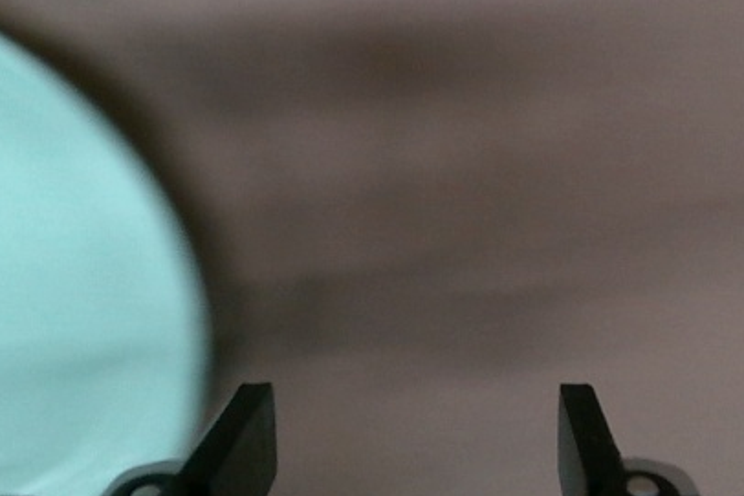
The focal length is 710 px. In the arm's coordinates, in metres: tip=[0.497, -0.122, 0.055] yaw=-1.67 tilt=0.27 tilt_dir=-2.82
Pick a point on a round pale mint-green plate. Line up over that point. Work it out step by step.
Round pale mint-green plate: pixel (37, 313)
Going straight down, the gripper lands at: (404, 279)
Gap right in the image: about -0.106 m
Gap up in the image: about 0.003 m
Image right, in the arm's axes = (cos(yaw), sin(yaw)) = (cos(-1.67), sin(-1.67)) = (-0.099, -0.995)
Image up, in the arm's axes = (-sin(yaw), cos(yaw)) = (0.995, -0.099)
Move = gap right * image right + gap up * image up = -0.106 * (-0.099, -0.995) + 0.003 * (0.995, -0.099) = (0.013, 0.105) m
New position = tip + move = (0.497, -0.122) + (0.013, 0.105) = (0.510, -0.017) m
Length of the move = sqrt(0.013^2 + 0.105^2) = 0.106 m
Lined up before moving (within 0.02 m)? 0.106 >= 0.02, so no
